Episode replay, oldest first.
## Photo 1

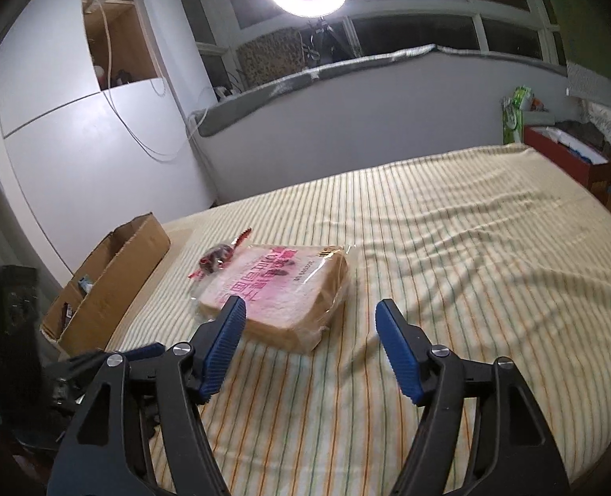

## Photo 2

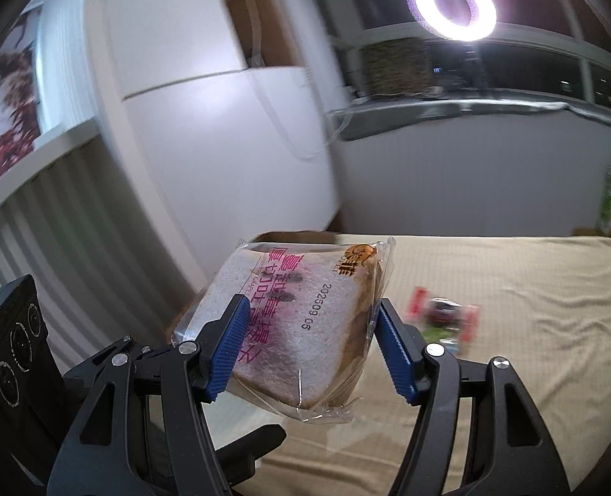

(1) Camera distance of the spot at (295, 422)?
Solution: 20.5 cm
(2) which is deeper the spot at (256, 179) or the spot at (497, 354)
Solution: the spot at (256, 179)
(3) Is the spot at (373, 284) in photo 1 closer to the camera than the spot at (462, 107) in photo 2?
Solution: yes
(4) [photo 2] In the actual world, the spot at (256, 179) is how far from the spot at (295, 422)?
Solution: 44.9 cm
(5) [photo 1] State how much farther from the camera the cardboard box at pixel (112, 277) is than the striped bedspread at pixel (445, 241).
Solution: 4.9 cm
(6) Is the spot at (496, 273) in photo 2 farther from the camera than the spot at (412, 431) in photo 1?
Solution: yes
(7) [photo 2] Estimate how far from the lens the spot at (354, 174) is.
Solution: 80.3 cm
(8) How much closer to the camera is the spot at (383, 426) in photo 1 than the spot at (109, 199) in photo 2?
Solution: 22.6 cm
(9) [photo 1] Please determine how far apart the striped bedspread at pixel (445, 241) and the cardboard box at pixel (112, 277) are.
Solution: 36.7 cm
